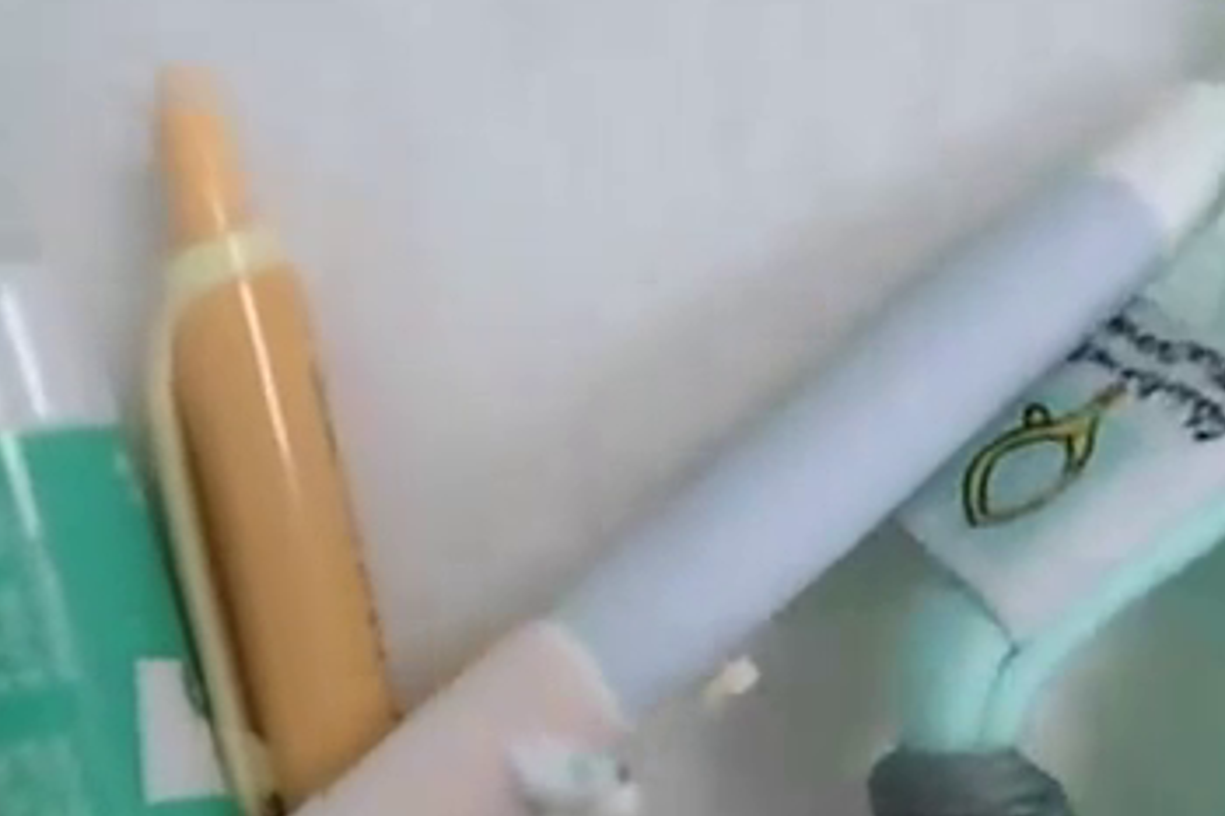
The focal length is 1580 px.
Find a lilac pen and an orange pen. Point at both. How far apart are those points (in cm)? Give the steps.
Lilac pen: at (845, 467), depth ≈ 12.4 cm
Orange pen: at (274, 520), depth ≈ 12.4 cm
Difference across the image ≈ 4.5 cm
Depth difference = 12.4 - 12.4 = 0.0 cm
Straight-line distance = sqrt(difference across the image^2 + depth difference^2) = sqrt(4.5^2 + 0.0^2) = 4.5 cm
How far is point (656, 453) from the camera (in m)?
0.142
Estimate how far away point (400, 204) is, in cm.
13.9
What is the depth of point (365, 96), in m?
0.138
